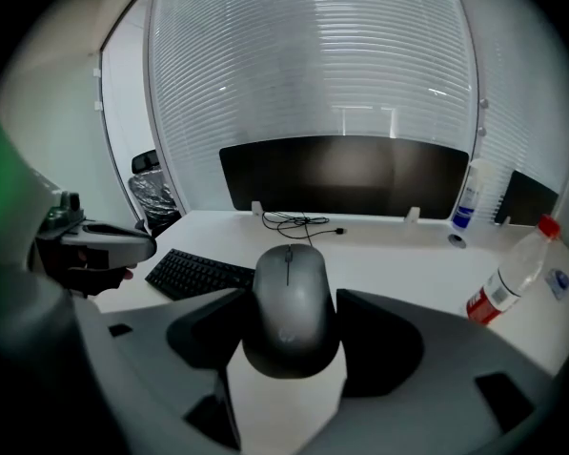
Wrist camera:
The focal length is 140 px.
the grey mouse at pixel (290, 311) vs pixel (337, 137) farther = pixel (337, 137)
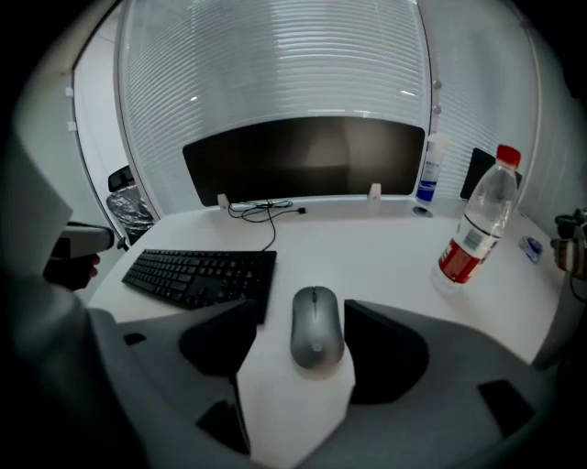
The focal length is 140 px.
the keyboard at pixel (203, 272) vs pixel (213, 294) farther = the keyboard at pixel (203, 272)
